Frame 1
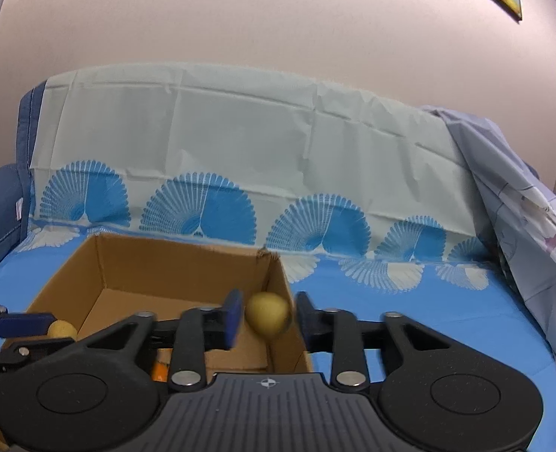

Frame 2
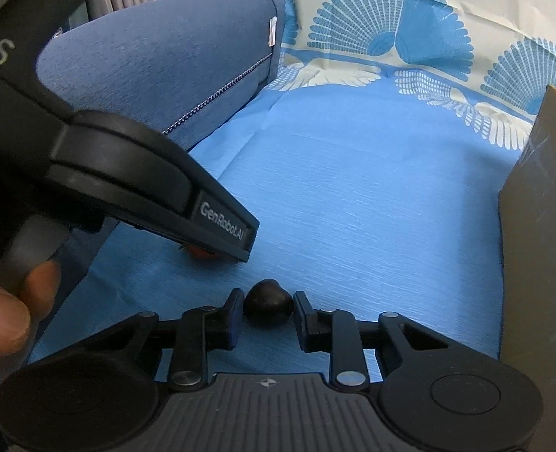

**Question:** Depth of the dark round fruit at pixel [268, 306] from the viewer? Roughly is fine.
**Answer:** about 134 mm

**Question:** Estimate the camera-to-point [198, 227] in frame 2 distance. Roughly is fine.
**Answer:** about 82 mm

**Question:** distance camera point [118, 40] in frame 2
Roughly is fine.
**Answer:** about 181 mm

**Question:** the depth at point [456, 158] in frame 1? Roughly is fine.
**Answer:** about 729 mm

